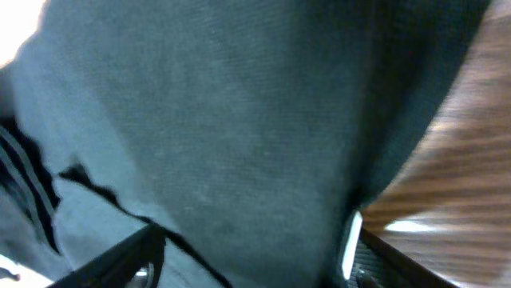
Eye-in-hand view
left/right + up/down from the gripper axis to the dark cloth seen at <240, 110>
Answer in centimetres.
Left: 0.4 centimetres, then up: 4.4 centimetres
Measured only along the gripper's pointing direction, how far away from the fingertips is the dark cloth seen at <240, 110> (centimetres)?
About 1.5 centimetres
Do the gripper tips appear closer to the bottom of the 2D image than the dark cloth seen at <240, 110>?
Yes
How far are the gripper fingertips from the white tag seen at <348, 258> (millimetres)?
About 34 millimetres
